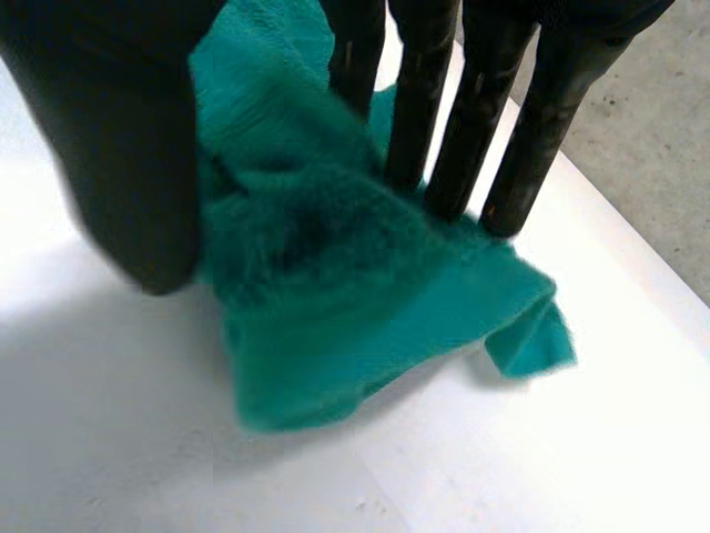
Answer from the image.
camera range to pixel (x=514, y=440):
7.4 inches.
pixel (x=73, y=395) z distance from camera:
4.8 inches.
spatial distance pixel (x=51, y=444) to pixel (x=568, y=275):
13.2 inches.
